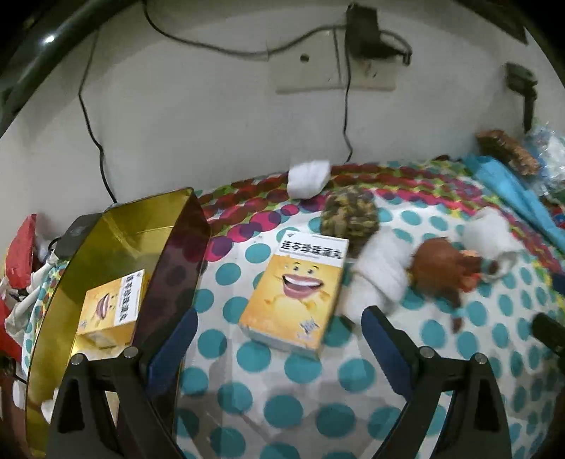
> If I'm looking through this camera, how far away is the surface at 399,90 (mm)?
216 millimetres
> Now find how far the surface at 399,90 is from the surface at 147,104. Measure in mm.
354 millimetres
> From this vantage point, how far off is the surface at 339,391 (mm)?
111 millimetres
